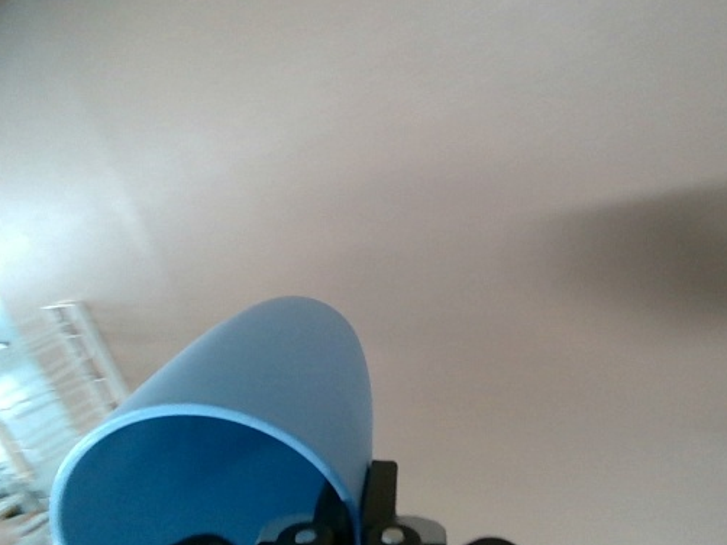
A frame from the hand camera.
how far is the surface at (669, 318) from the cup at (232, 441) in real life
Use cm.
25.1

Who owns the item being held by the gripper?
The photo can't tell me that.

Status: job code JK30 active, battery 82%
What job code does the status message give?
JK30

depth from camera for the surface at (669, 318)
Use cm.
31.1

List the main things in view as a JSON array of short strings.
["blue cup", "black gripper parts", "pale plain surface", "white rack-like frame", "dark blurry shadow"]

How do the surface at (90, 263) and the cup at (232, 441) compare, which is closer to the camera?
cup at (232, 441)

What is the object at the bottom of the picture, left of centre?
It looks like a blue plastic cup, tilted so its open end faces the camera.

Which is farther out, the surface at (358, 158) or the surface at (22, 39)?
surface at (22, 39)

